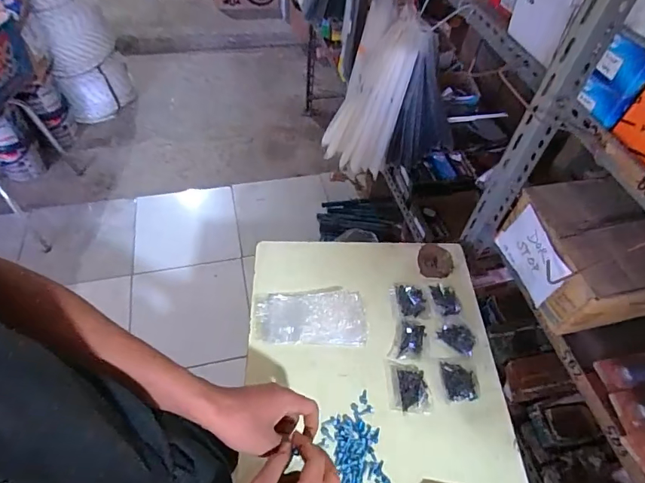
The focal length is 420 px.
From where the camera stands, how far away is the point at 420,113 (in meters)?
1.059

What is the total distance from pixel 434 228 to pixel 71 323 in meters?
0.932

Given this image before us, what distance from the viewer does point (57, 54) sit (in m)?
1.840

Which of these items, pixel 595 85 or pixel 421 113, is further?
pixel 421 113

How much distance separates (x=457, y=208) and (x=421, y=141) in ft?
0.666

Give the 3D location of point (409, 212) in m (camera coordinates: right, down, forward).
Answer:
(0.241, -0.080, 1.169)

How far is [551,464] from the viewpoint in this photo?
76.4 cm

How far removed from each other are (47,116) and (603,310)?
2.094 metres

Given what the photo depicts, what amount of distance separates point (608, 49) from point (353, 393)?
56.8cm

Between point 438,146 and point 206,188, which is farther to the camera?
point 206,188

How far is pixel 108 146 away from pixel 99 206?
0.387 m

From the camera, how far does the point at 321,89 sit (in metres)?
2.156

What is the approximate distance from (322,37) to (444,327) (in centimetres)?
144.4

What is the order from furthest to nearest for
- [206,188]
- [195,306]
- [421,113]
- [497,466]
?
[206,188]
[195,306]
[421,113]
[497,466]

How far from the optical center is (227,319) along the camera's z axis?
163.9cm

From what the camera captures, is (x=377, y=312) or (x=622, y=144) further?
(x=377, y=312)

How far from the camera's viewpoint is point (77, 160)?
1971 millimetres

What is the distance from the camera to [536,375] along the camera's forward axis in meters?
0.825

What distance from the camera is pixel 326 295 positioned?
2.366 feet

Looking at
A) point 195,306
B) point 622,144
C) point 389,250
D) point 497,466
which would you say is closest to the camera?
point 622,144

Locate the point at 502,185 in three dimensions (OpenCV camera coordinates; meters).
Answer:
(0.323, -0.101, 0.751)

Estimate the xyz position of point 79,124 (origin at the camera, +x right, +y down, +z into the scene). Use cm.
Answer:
(-121.2, -58.6, 215.5)

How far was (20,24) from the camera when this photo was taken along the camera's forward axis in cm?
155.3
